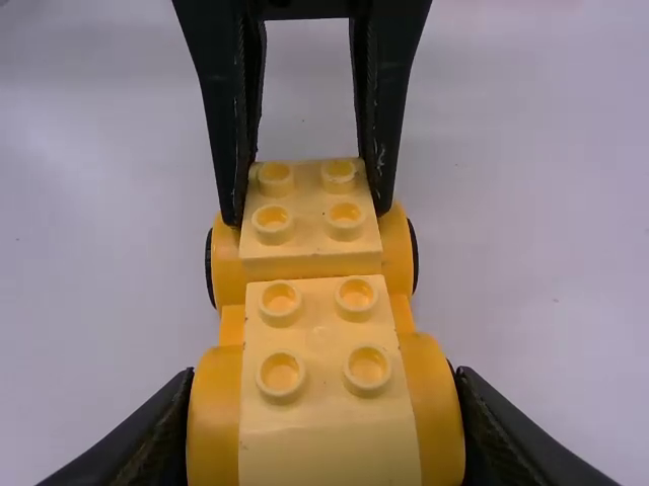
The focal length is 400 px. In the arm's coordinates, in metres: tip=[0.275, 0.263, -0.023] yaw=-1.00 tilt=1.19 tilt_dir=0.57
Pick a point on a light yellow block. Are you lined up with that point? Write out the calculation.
Light yellow block: pixel (328, 417)
Going straight down, the gripper lands at: (328, 393)
Error right in the image: about 0.000 m
Error up in the image: about -0.012 m
Image right, in the arm's axes = (cos(yaw), sin(yaw)) = (cos(-1.00), sin(-1.00)) = (0.540, -0.841)
Image up, in the arm's axes = (-sin(yaw), cos(yaw)) = (0.841, 0.540)
Move = error right * image right + error up * image up = 0.000 * (0.540, -0.841) + (-0.012) * (0.841, 0.540) = (-0.010, -0.006) m
Target = tip + move = (0.275, 0.263) + (-0.010, -0.006) = (0.265, 0.257) m
Length of the move = sqrt((-0.010)^2 + (-0.006)^2) = 0.012 m
Lined up (within 0.02 m)? 0.012 < 0.02, so yes
